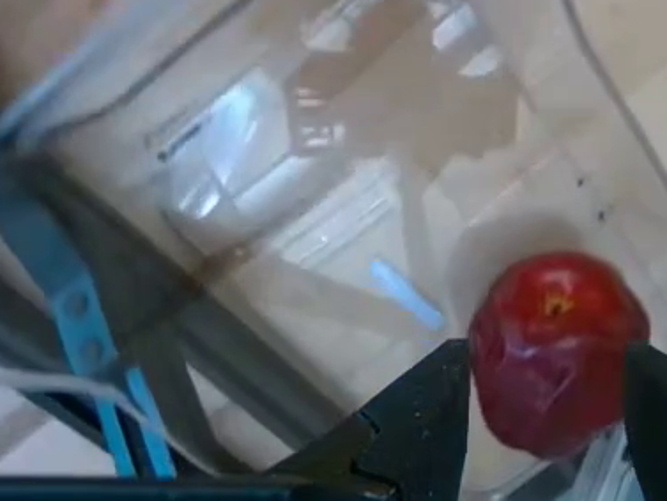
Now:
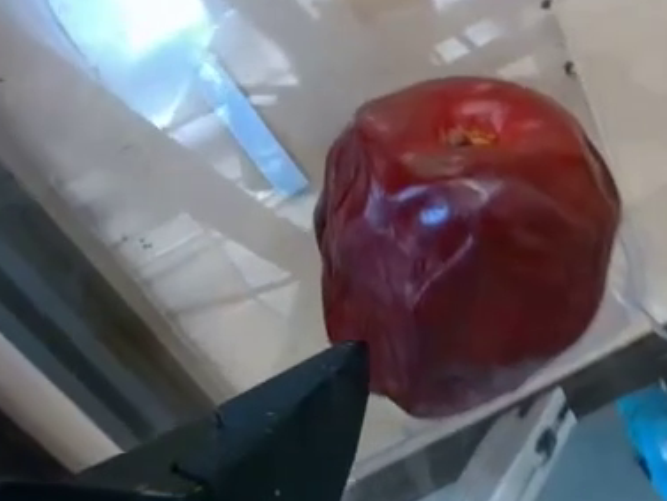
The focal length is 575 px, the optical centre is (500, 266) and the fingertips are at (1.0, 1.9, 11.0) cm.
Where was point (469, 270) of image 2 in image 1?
[570, 390]
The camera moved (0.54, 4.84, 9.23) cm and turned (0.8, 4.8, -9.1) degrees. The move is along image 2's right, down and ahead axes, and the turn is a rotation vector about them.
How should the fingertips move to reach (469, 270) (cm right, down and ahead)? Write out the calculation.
Match in image 1: (570, 390)
Lens distortion: small
Corrected for the turn = (570, 390) rotated by (-0.8, -4.8, 9.1) degrees = (501, 403)
Parallax in y = 403 - 270 = 133 px
Pixels from centre = 403 - 266 = 137 px
Depth = (focal length * move down - pixels from centre * move ahead) / parallax = (575 * 4.84 - 137 * 9.23) / 133 = (2783 - 1264.51) / 133 = 1518.49 / 133 = 11.4 cm
Right of the camera = (x - centre x) * depth / focal length = (469 - 500) * 11.4 / 575 = -0.6 cm
Down from the camera = (y - centre y) * depth / focal length = (270 - 266) * 11.4 / 575 = 0.1 cm
From the fingertips = (right, down, depth) - fingertips = (-0.6, 0.1, 11.4) - (1.0, 1.9, 11.0) = (-1.6, -1.8, 0.4) cm
Between the fingers? maybe
